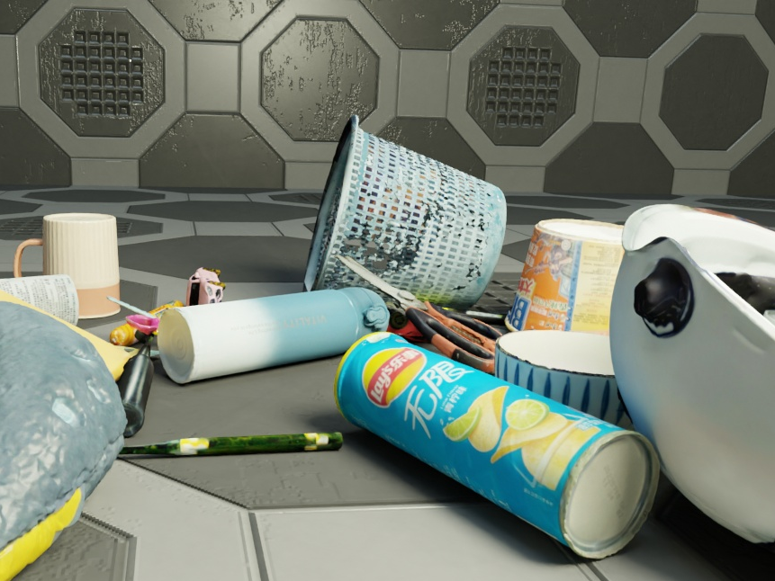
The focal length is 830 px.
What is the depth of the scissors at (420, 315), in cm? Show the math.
Edge pixels: (337, 257), (501, 337)
Physical size across the view ≈ 17.6 cm
Size in the image = √((501 - 337)² + (337 - 257)²) = 182 px
Depth = focal length · physical size / size in the image = 830 · 17.6 / 182 = 80.3 cm
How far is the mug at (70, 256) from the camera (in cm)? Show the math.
Edge pixels: (13, 268), (119, 268)
Physical size across the view ≈ 11.8 cm
Size in the image = 119 - 13 = 106 px
Depth = focal length · physical size / size in the image = 830 · 11.8 / 106 = 92.4 cm
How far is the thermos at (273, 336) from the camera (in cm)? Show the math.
Edge pixels: (157, 346), (390, 316)
Physical size across the view ≈ 21.0 cm
Size in the image = √((390 - 157)² + (346 - 316)²) = 235 px
Depth = focal length · physical size / size in the image = 830 · 21.0 / 235 = 74.2 cm
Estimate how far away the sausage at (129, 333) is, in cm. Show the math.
Edge pixels: (109, 341), (183, 304)
Physical size across the view ≈ 8.4 cm
Size in the image = √((183 - 109)² + (341 - 304)²) = 83 px
Depth = focal length · physical size / size in the image = 830 · 8.4 / 83 = 84.0 cm
